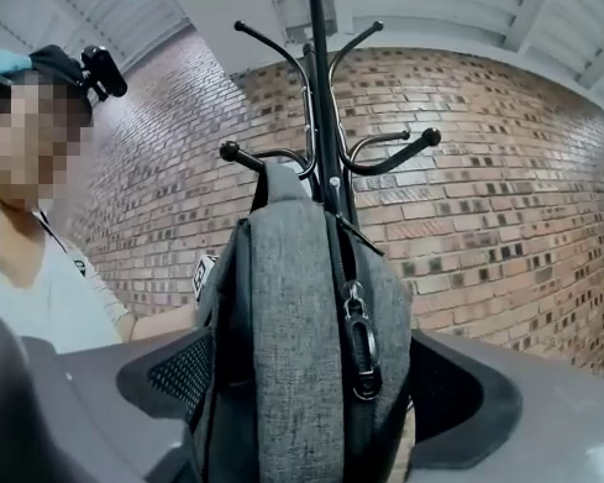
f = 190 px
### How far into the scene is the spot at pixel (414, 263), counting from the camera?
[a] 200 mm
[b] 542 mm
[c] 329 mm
b

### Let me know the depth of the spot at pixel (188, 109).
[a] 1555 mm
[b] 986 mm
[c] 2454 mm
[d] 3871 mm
b

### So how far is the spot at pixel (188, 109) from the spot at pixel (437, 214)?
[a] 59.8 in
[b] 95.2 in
a

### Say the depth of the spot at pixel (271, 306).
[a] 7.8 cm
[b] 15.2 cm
a

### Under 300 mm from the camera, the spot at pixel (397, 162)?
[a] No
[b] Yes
b

